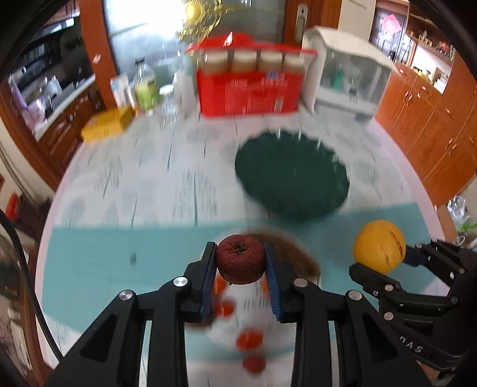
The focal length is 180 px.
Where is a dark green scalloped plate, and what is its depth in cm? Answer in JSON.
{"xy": [292, 174], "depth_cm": 36.0}
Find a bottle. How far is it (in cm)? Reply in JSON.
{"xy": [146, 92], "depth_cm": 44.4}
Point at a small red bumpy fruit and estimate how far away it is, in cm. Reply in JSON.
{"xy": [241, 255], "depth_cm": 10.3}
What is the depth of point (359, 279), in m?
0.114
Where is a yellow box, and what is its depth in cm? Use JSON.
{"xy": [113, 121], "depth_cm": 42.6}
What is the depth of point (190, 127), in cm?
45.7
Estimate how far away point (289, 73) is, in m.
0.371
